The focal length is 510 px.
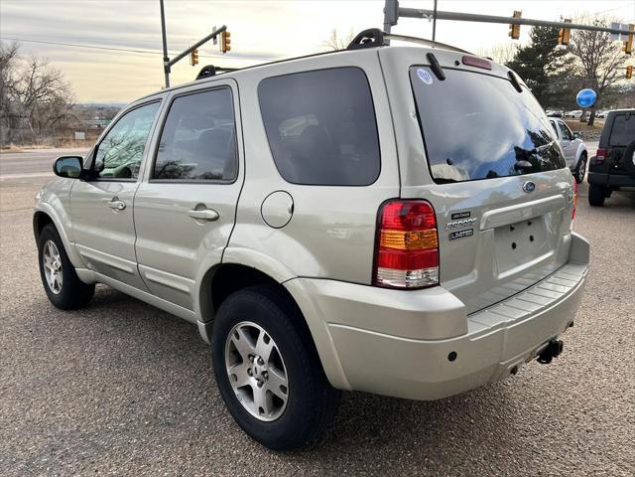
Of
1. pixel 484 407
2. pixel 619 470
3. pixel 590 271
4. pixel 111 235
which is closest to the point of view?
pixel 619 470

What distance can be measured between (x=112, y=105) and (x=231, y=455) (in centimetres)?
4665

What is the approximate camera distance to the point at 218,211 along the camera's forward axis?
8.82 ft

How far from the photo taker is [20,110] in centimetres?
4906

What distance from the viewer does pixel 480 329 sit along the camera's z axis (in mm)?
2131

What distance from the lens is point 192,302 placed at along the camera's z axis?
2.99 metres

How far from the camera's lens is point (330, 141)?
228cm

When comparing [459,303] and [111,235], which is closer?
[459,303]

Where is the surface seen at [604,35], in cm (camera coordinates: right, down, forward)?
(2757, -1948, 4900)

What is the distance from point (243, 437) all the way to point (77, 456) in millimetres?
829

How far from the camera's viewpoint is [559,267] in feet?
9.61

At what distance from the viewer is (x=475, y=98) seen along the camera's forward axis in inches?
96.6

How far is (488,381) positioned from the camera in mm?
2234

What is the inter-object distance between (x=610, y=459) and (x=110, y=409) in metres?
2.69

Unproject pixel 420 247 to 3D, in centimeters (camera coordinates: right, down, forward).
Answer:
(41, 4, 204)

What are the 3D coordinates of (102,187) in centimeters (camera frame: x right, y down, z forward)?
(-157, -37, 373)

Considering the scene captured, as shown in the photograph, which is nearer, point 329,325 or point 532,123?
point 329,325

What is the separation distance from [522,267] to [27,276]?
212 inches

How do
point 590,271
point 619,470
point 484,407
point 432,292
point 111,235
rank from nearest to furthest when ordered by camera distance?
point 432,292 → point 619,470 → point 484,407 → point 111,235 → point 590,271

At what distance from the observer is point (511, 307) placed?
2375 millimetres

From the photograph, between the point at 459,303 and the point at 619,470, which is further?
the point at 619,470

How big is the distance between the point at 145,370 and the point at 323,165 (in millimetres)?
2106

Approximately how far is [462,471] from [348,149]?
161 cm
